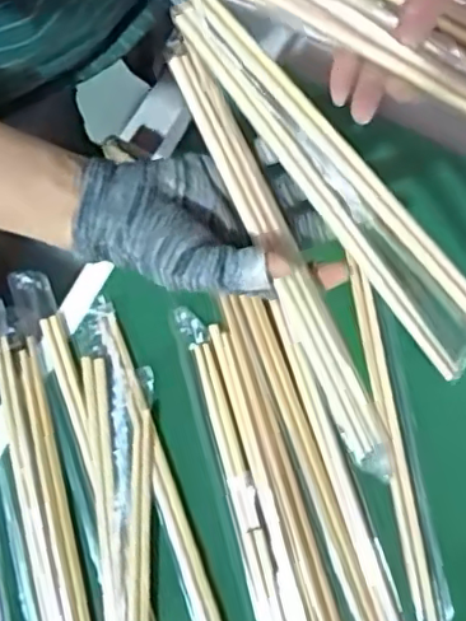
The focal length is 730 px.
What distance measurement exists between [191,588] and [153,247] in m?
0.27

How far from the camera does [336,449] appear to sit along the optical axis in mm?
520

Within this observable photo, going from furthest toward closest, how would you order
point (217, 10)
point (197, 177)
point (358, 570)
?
point (358, 570) → point (197, 177) → point (217, 10)

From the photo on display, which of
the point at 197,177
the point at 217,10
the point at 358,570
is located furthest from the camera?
the point at 358,570

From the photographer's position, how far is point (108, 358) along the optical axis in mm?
528

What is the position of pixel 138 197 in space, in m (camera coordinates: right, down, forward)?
(-0.049, -0.060, 0.377)

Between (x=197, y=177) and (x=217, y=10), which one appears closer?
(x=217, y=10)

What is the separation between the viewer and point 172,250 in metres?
0.36

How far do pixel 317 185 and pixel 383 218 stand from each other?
1.54 inches

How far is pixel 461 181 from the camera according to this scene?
54.4 centimetres

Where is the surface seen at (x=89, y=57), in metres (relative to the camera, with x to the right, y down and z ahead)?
(-0.090, -0.161, 0.454)

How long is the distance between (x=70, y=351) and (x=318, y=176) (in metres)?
0.25

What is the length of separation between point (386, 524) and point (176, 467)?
0.494 feet

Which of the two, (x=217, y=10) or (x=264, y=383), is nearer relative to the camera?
(x=217, y=10)

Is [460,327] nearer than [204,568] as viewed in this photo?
Yes

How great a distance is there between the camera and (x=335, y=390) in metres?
0.39

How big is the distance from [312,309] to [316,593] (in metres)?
0.22

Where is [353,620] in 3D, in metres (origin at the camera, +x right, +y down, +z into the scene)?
(0.081, 0.203, 0.503)

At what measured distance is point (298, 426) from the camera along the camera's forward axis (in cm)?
52.4

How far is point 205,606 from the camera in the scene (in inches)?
20.39

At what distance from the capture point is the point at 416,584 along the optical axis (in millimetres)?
506

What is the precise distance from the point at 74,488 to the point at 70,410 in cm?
5.3

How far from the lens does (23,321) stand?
0.54m
